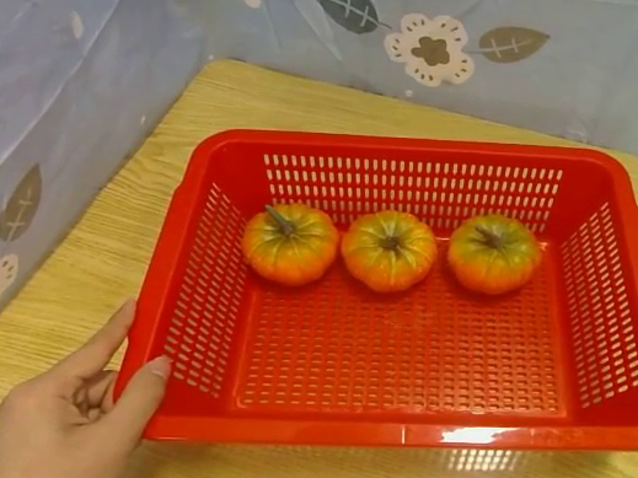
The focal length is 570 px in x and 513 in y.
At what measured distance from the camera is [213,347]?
1.475 feet

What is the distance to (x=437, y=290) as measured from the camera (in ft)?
1.604

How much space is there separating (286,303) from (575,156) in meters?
0.277

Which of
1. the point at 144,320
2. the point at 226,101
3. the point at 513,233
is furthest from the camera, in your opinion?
the point at 226,101

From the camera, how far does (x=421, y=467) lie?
16.30 inches

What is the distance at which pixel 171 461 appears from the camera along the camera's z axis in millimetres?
441

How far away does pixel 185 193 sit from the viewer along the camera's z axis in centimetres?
45.4

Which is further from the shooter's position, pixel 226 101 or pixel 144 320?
pixel 226 101

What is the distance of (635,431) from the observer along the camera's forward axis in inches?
12.20

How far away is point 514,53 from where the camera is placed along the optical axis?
0.536 m

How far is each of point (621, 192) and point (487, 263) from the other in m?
0.124

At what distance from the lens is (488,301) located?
479 mm

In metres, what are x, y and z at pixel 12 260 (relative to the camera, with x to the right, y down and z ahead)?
(-0.233, 0.020, 0.505)

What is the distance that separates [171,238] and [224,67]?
330 mm

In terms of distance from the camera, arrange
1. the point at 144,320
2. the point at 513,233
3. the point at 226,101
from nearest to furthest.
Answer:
the point at 144,320 → the point at 513,233 → the point at 226,101

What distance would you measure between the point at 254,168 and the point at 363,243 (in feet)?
0.370

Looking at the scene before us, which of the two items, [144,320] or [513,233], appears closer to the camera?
[144,320]

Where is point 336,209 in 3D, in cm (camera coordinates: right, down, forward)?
(1.6, -2.8, 50.7)

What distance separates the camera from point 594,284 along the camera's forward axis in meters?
0.423

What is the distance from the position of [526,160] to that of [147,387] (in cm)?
33.0

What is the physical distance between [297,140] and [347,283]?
139mm

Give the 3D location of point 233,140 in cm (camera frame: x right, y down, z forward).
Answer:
(-6.4, -8.5, 47.5)
